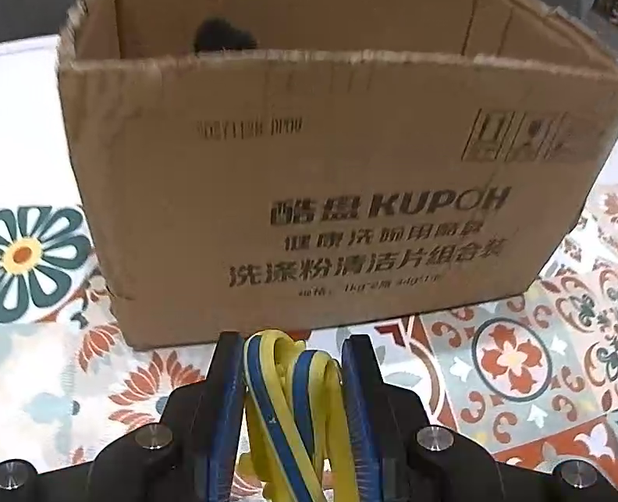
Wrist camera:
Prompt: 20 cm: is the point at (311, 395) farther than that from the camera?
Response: Nope.

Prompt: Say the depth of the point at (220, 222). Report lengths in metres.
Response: Around 0.168 m.

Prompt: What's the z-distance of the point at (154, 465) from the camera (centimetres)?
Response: Around 7.0 cm.

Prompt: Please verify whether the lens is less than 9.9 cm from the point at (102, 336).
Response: Nope.

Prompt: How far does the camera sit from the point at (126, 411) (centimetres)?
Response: Around 20.5 cm.

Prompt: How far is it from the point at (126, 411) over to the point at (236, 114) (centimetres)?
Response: Around 14.9 cm.

